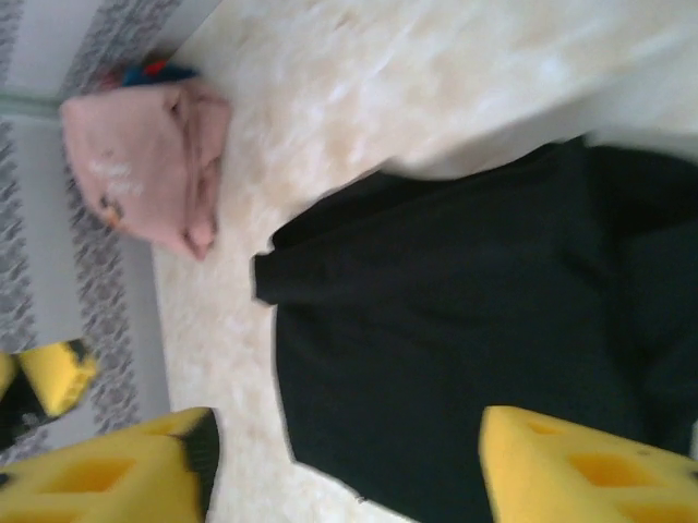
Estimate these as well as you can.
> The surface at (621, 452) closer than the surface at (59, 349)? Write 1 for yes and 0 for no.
1
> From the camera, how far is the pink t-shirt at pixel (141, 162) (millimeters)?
Roughly 513 millimeters from the viewpoint.
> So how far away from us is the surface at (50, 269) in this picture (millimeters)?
It's about 674 millimeters away.
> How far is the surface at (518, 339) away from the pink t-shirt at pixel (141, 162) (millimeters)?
It's about 468 millimeters.
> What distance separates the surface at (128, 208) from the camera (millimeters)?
I'd estimate 555 millimeters.
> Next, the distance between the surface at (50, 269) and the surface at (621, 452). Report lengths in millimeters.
That's roughly 796 millimeters.
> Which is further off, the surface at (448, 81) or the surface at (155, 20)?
The surface at (155, 20) is farther.
